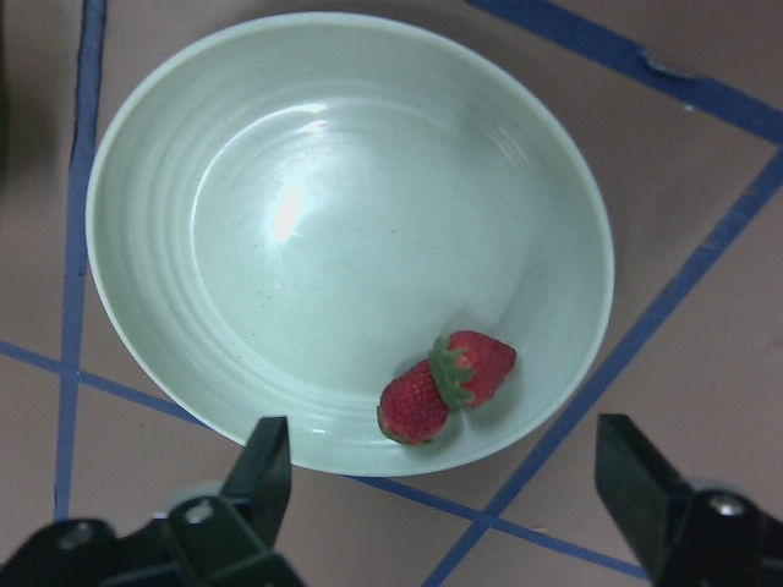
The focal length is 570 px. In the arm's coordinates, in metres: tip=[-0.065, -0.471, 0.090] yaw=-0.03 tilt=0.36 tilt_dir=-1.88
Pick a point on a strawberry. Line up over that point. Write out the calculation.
Strawberry: pixel (471, 363)
Spot straight below the gripper: (453, 283)
Offset right in the picture ≈ 0.008 m
Offset up in the picture ≈ -0.023 m
Picture right, in the arm's axes = (cos(yaw), sin(yaw)) = (cos(-0.03), sin(-0.03)) = (1.000, -0.030)
Picture up, in the arm's axes = (-sin(yaw), cos(yaw)) = (0.030, 1.000)
Move = offset right × picture right + offset up × picture up = 0.008 × (1.000, -0.030) + (-0.023) × (0.030, 1.000) = (0.007, -0.023) m
Goal = tip + move = (-0.065, -0.471) + (0.007, -0.023) = (-0.058, -0.494) m
Distance to move = √(0.007² + (-0.023)²) = 0.024 m
Lined up before moving (within 0.02 m)? 0.024 ≥ 0.02, so no
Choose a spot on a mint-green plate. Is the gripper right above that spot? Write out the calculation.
Mint-green plate: pixel (327, 192)
Spot straight below the gripper: (453, 283)
Offset right in the picture ≈ -0.048 m
Offset up in the picture ≈ 0.038 m
Picture right, in the arm's axes = (cos(yaw), sin(yaw)) = (cos(-0.03), sin(-0.03)) = (1.000, -0.030)
Picture up, in the arm's axes = (-sin(yaw), cos(yaw)) = (0.030, 1.000)
Move = offset right × picture right + offset up × picture up = -0.048 × (1.000, -0.030) + 0.038 × (0.030, 1.000) = (-0.047, 0.039) m
Goal = tip + move = (-0.065, -0.471) + (-0.047, 0.039) = (-0.112, -0.432) m
Distance to move = √((-0.047)² + 0.039²) = 0.061 m
Lined up (within 0.02 m)? 0.061 ≥ 0.02, so no
